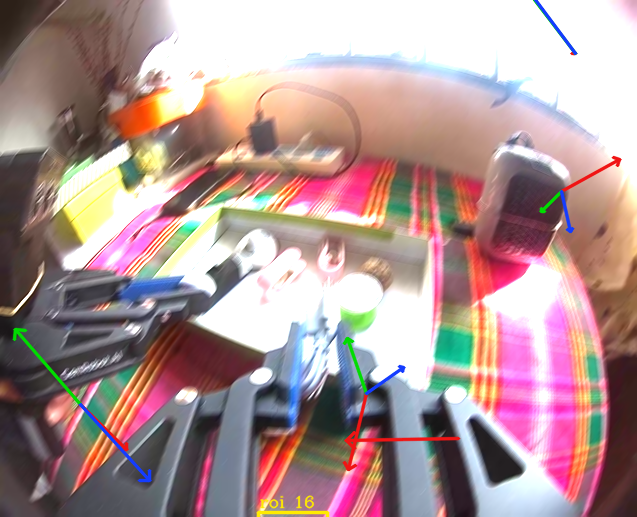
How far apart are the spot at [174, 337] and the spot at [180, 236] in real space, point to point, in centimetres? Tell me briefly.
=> Best guess: 16.2 cm.
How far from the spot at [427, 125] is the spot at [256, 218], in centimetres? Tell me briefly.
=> I'd say 36.0 cm.
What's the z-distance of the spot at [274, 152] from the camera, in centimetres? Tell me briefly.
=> 40.4 cm, roughly.
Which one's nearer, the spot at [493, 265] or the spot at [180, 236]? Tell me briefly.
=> I'd say the spot at [493, 265].
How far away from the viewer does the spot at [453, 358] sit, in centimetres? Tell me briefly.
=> It's about 16.7 cm away.
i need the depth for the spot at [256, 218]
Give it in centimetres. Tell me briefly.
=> It's about 27.2 cm away.
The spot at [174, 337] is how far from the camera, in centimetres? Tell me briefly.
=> That's 19.4 cm.
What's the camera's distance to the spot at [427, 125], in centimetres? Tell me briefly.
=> I'd estimate 36.9 cm.
